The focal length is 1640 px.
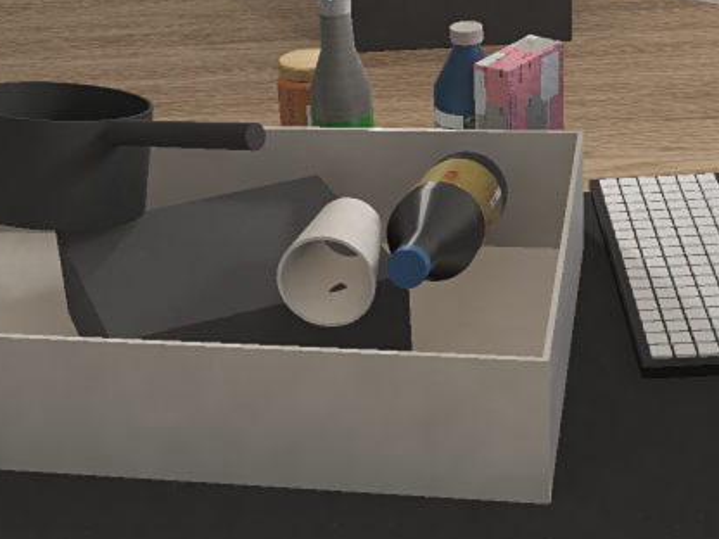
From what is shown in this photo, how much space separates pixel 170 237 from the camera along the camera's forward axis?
55.35 inches

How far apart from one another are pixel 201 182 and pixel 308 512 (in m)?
0.469

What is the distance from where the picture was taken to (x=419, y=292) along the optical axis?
1.470m

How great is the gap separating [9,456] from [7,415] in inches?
1.52

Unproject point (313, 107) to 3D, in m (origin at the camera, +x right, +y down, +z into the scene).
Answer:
(-0.043, -0.153, 1.550)

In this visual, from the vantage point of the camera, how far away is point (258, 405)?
3.905 ft

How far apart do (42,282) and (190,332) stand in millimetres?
309

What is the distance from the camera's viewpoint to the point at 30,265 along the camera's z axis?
1563 millimetres

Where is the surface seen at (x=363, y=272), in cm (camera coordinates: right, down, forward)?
(0.3, 0.2, 131.5)

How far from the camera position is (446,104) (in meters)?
1.542

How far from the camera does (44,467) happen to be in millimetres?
1254

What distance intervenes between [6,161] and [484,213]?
402 mm

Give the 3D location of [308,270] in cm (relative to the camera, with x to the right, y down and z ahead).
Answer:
(-4.1, 0.1, 130.8)

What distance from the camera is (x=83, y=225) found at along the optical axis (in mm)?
1383

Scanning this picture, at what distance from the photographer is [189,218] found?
1437 millimetres

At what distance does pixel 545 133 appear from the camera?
1478 mm

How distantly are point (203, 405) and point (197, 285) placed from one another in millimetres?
153
